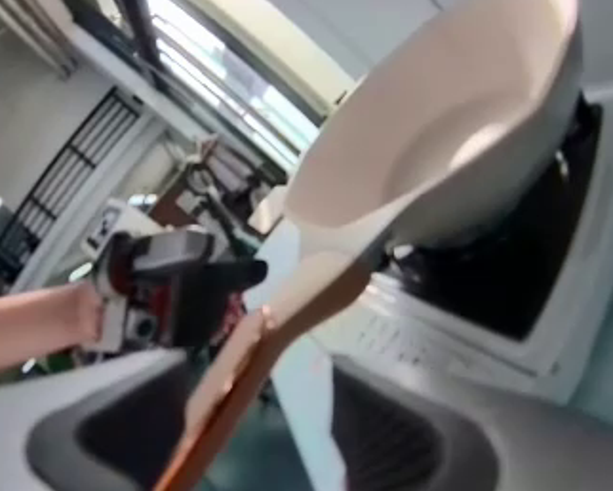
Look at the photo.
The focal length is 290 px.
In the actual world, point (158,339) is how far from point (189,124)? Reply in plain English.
In the real scene, point (158,339) and point (189,124) are separated by 4.6 metres, point to point.

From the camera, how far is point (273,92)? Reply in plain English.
Point (273,92) sits 1.8 metres from the camera.

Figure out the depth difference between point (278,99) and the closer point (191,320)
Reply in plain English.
Point (278,99) is more remote from the camera than point (191,320) by 1.6 metres.

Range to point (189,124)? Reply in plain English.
From the lens, point (189,124) is about 4.0 metres away.

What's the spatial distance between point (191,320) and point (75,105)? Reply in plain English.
distance from point (191,320) to point (75,105) is roughly 6.8 metres

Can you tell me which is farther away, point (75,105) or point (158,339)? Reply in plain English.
Out of point (75,105) and point (158,339), the one further from the camera is point (75,105).

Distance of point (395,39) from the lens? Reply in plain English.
The estimated depth of point (395,39) from the camera is 0.6 metres.

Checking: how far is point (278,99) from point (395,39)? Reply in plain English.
The estimated distance from point (395,39) to point (278,99) is 1.4 metres.

